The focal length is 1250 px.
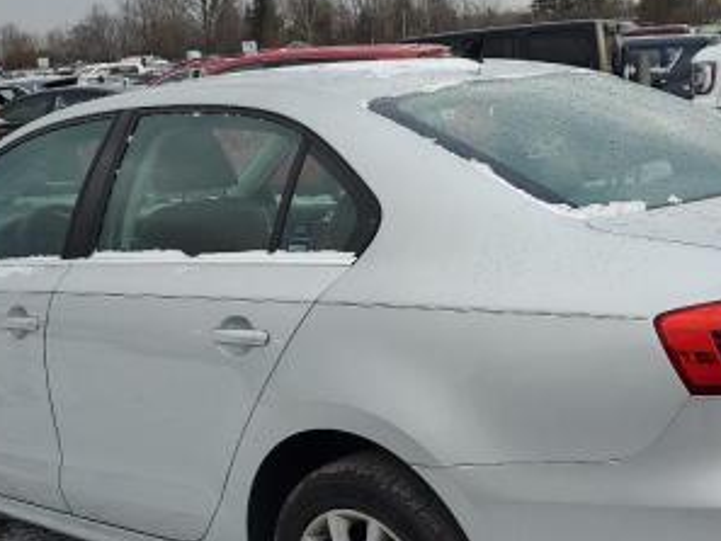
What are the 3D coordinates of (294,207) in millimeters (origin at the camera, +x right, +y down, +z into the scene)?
(-164, -156, 3183)

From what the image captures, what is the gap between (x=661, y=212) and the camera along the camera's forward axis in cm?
281

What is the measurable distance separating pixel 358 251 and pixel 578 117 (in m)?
0.81

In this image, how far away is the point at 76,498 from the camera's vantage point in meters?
3.72

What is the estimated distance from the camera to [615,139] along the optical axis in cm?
328

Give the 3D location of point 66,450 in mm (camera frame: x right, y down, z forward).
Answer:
(-872, 534, 3705)

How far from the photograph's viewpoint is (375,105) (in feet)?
10.6

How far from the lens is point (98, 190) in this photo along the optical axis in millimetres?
3793

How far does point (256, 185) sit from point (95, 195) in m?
0.67

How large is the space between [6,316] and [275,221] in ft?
3.69

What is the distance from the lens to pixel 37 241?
3960 mm

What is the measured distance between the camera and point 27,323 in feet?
12.4

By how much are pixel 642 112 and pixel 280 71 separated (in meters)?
1.05

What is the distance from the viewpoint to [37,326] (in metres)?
3.75

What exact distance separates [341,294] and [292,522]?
1.94 ft

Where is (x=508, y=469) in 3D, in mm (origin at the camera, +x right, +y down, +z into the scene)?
(308, 413, 2566)

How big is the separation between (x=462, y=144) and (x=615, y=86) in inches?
38.2

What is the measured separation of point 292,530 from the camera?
3051mm
